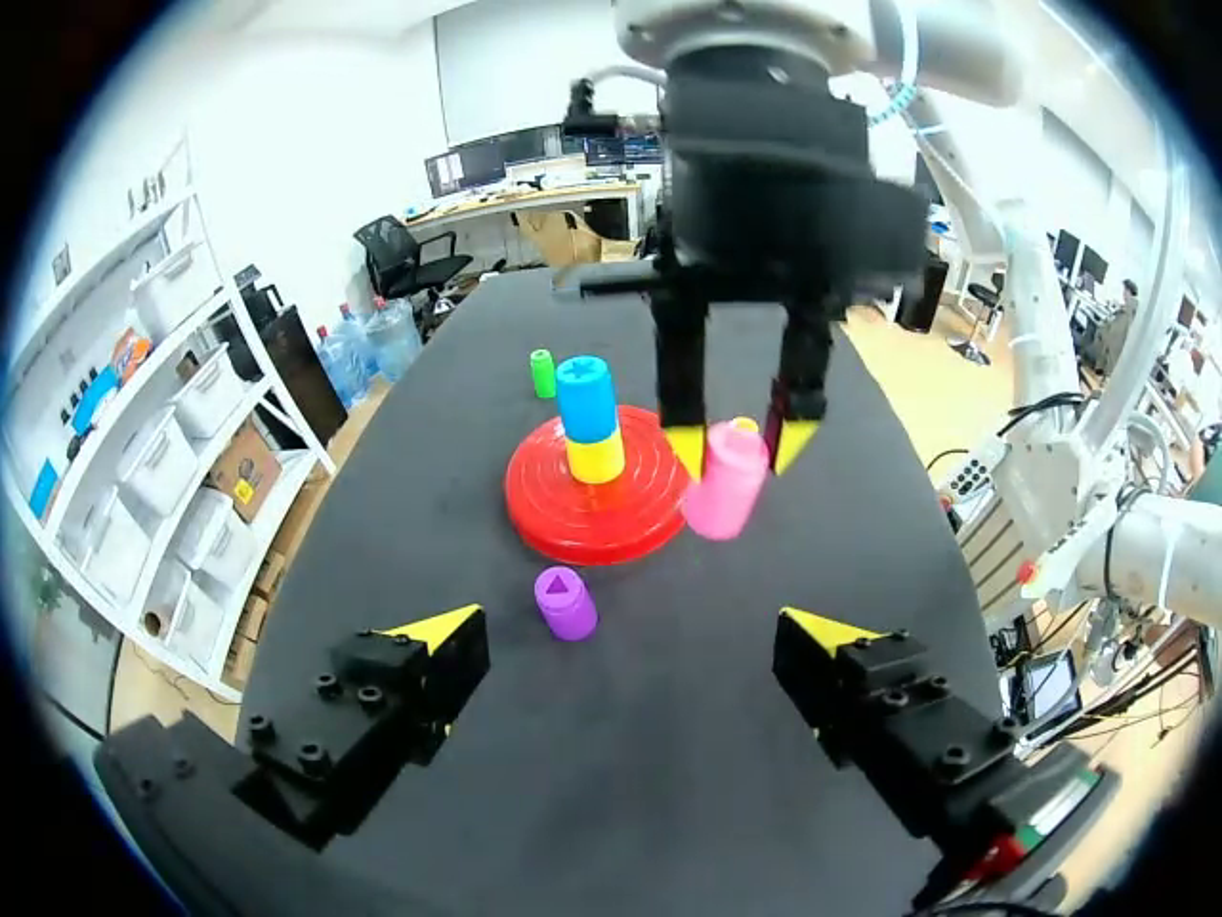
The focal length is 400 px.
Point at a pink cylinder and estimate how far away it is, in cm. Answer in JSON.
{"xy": [726, 480], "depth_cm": 19.8}
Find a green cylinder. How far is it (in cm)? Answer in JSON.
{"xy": [545, 373], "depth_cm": 44.2}
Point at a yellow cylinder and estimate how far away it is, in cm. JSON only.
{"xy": [596, 457], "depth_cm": 31.7}
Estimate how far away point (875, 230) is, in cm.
6.0
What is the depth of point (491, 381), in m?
0.50
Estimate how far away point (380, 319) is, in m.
1.65
